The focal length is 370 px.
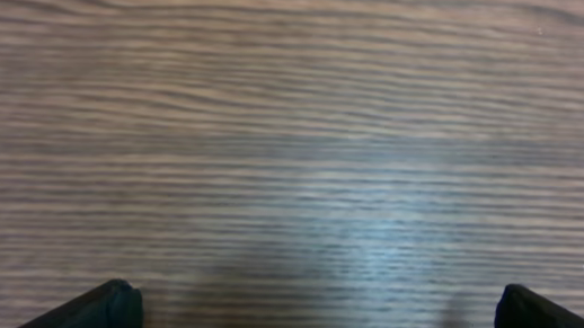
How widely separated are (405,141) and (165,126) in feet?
0.291

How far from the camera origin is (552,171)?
12.8 centimetres

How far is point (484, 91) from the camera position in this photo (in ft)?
0.461

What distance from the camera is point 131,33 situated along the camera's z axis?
154 millimetres

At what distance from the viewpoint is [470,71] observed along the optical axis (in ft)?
0.473

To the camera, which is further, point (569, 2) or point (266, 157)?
point (569, 2)

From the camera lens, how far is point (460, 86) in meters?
0.142

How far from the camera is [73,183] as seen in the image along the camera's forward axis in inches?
5.15

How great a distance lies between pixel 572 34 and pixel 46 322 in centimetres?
20.4

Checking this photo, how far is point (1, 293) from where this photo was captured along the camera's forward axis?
0.387 feet

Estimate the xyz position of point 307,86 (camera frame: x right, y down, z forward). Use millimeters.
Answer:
(6, -30, 143)

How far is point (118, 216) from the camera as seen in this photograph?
0.413 feet

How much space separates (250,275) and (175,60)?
0.089 meters

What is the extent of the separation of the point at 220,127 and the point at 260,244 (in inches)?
1.79

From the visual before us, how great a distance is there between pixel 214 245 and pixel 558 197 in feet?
0.399

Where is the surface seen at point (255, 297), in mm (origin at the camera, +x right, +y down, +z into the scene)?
(-11, 42, 115)

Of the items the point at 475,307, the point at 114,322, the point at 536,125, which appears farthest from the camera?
the point at 536,125

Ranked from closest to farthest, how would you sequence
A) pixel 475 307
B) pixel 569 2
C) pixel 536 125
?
pixel 475 307 < pixel 536 125 < pixel 569 2

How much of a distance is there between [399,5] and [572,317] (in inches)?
5.26

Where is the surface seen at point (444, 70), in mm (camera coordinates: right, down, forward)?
(62, -38, 145)

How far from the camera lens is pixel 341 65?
0.480 feet

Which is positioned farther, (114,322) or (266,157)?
(266,157)

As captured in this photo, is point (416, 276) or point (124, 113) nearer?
point (416, 276)
